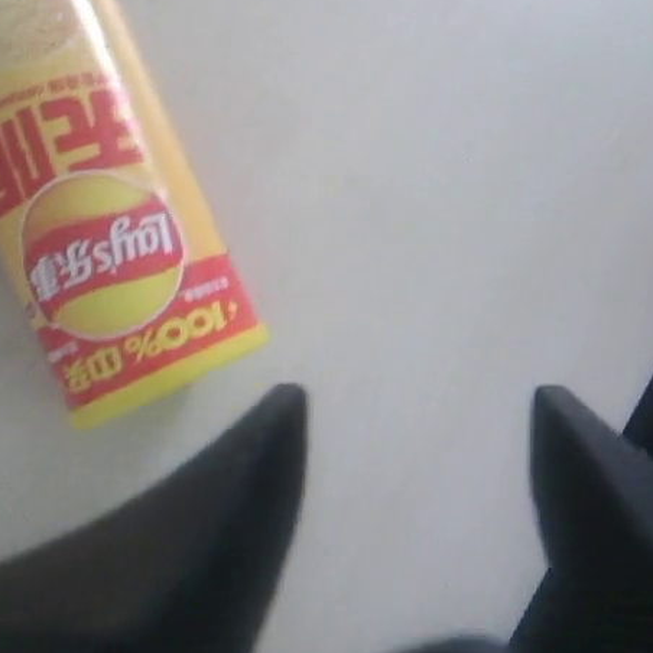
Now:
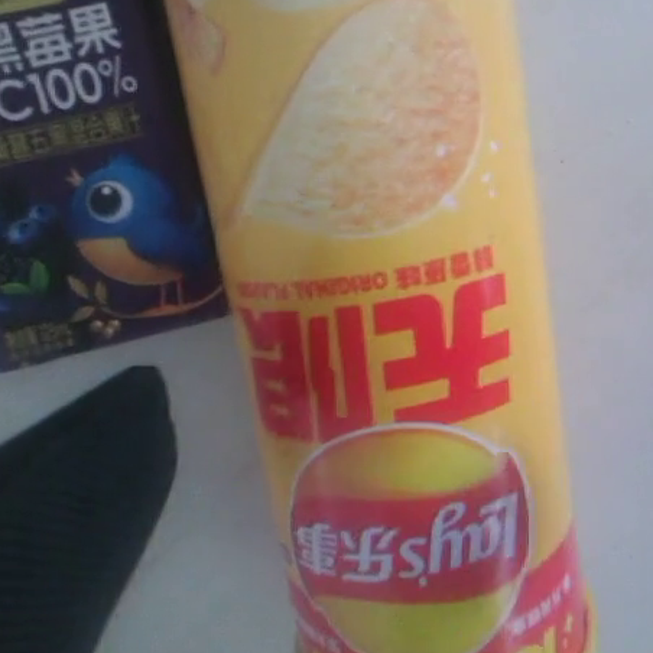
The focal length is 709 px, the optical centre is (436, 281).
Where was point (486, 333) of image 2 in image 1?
[116, 118]
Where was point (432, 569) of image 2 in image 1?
[117, 261]
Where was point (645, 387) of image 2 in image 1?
[305, 222]
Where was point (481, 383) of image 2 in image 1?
[120, 147]
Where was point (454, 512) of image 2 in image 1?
[122, 223]
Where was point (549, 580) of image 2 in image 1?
[207, 273]
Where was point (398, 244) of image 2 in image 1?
[44, 69]
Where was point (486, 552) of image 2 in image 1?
[151, 247]
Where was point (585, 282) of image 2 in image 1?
[241, 157]
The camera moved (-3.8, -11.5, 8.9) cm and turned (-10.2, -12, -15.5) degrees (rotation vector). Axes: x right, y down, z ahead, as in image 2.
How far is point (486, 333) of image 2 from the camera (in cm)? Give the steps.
In image 1: (116, 118)
Lens distortion: small
Corrected for the turn = (116, 118) rotated by (10.2, 12, 15.5) degrees = (336, -68)
Disparity in y = -68 − 333 = -401 px
Pixels from centre = -68 − 281 = -349 px
Depth = (focal length × move down − pixels from centre × move ahead) / disparity = (709 × (-11.5) − (-349) × 8.9) / (-401) = (-8153.5 − (-3106.1)) / (-401) = -5047.4 / (-401) = 12.6 cm
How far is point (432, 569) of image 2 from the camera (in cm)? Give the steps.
In image 1: (117, 261)
Lens distortion: small
Corrected for the turn = (117, 261) rotated by (10.2, 12, 15.5) degrees = (307, 77)
Disparity in y = 77 − 569 = -492 px
Pixels from centre = 77 − 281 = -204 px
Depth = (focal length × move down − pixels from centre × move ahead) / disparity = (709 × (-11.5) − (-204) × 8.9) / (-492) = (-8153.5 − (-1815.6)) / (-492) = -6337.9 / (-492) = 12.9 cm
